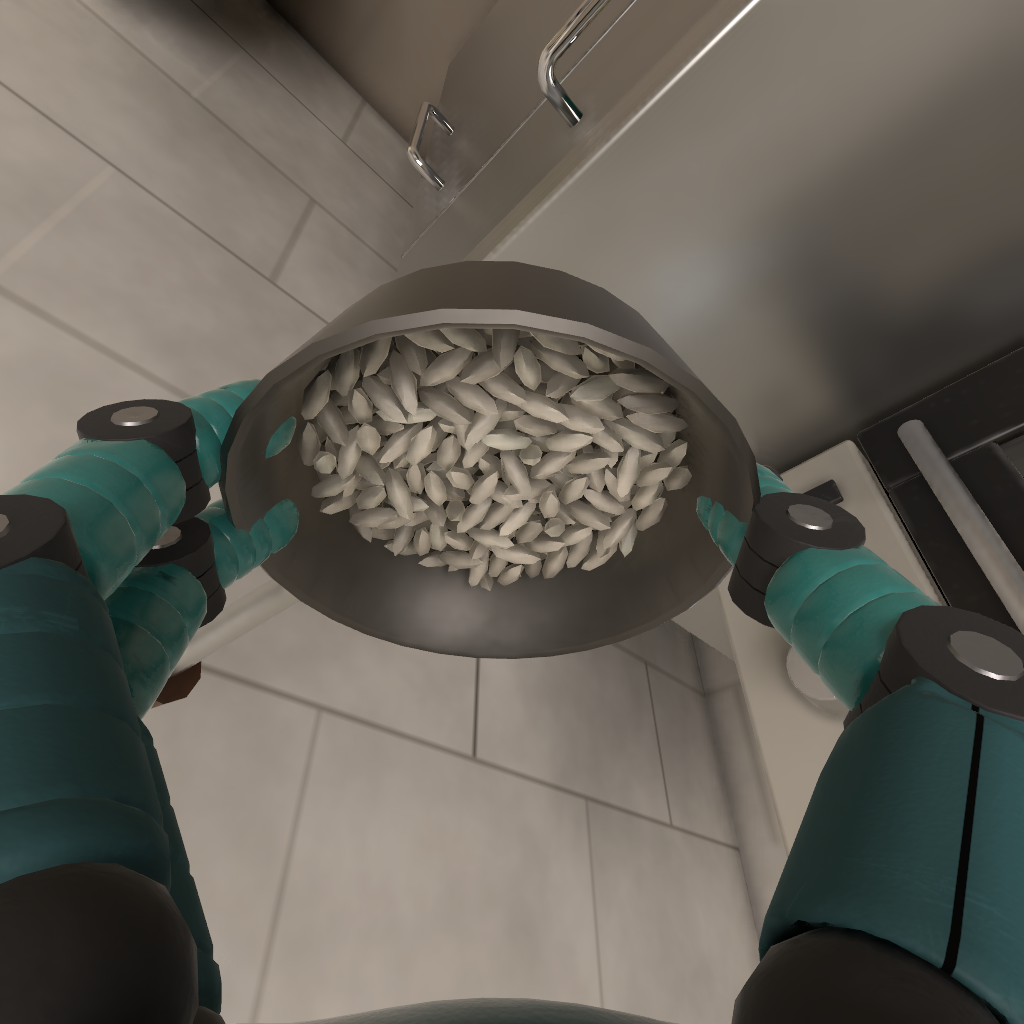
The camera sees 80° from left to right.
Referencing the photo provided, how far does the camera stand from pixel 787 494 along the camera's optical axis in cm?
11.2

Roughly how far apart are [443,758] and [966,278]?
469 millimetres

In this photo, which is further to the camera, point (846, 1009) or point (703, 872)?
point (703, 872)

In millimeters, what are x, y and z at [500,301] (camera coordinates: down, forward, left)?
(-29, 83, 2)

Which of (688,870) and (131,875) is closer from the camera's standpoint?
(131,875)

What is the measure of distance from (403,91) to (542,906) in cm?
115.1

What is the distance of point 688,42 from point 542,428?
23.7 cm

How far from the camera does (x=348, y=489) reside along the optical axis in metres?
0.14

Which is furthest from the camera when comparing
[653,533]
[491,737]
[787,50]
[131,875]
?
[491,737]

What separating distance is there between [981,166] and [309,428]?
0.33 m

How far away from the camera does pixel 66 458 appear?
82 mm

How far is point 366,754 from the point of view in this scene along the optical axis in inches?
17.46

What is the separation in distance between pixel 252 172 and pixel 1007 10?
683 mm

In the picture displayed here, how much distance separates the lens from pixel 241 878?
34.8 centimetres

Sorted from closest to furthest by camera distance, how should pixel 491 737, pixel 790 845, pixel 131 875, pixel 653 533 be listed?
pixel 131 875 → pixel 653 533 → pixel 790 845 → pixel 491 737

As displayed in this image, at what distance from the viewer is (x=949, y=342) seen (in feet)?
1.14

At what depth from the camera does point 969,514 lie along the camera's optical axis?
0.27m

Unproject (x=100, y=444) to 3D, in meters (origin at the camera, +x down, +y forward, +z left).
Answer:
(-0.010, 0.088, 0.059)

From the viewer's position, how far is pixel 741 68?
0.25 m

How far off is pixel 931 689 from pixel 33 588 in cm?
9.9

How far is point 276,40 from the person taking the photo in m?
0.88

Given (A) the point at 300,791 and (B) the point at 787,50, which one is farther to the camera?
(A) the point at 300,791

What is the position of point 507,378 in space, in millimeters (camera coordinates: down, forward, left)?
(-24, 111, 1)
